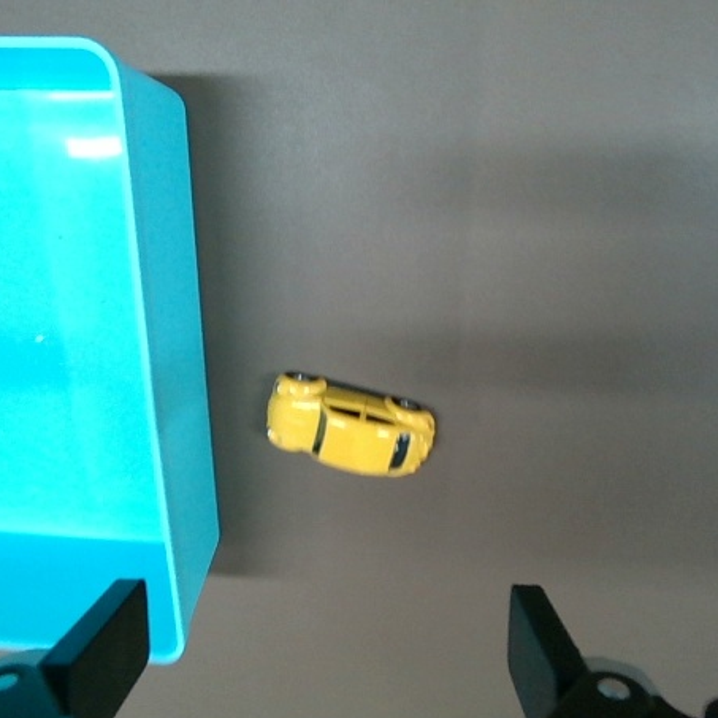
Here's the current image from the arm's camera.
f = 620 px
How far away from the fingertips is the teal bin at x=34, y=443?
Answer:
Approximately 35.5cm.
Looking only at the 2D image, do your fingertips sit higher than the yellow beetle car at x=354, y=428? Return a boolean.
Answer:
False.
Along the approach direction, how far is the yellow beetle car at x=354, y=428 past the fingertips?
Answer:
Approximately 21.3cm.
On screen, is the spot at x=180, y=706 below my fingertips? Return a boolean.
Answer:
True.
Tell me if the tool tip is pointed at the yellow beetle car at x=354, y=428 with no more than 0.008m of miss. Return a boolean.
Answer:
False
